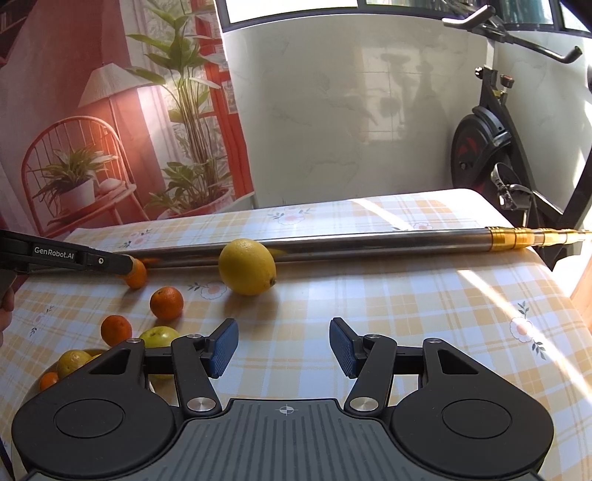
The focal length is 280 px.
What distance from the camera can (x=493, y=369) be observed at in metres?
0.163

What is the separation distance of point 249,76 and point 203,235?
3.480ft

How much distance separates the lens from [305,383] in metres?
0.199

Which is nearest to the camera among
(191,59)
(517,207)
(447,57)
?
(517,207)

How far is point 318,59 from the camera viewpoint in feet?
3.334

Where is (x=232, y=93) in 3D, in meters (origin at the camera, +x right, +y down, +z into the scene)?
(-0.210, -0.680, 0.980)

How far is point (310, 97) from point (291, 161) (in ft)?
1.124

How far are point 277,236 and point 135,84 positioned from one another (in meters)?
0.860

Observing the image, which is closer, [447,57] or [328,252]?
[328,252]

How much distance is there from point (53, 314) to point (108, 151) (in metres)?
0.712

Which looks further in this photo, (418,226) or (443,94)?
(443,94)

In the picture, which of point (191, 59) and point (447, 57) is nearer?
point (191, 59)

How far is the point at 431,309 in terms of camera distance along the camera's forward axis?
22.9cm

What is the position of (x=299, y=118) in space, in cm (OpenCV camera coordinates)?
(7.7, -67.0, 120.4)

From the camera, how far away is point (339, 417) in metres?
0.053

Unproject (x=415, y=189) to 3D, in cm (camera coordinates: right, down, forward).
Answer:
(71.5, -37.4, 134.7)

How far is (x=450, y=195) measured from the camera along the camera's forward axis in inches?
15.76

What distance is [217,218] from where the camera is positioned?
1.493 feet

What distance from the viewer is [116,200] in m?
0.876

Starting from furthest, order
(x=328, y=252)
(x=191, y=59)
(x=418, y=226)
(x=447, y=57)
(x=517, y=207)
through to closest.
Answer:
(x=447, y=57), (x=191, y=59), (x=517, y=207), (x=418, y=226), (x=328, y=252)

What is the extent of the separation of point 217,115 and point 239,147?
0.180 meters

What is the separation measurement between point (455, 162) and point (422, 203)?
3.101 ft

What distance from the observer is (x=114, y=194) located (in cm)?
86.2
